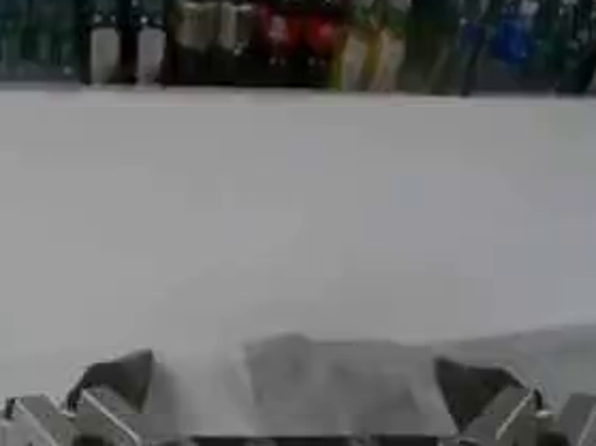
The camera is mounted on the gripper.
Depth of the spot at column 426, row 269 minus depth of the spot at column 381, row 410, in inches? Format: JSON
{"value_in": 2.5}
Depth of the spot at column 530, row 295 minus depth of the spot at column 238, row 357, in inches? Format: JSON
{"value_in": 2.2}
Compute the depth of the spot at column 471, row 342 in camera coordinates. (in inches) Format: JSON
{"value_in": 10.4}
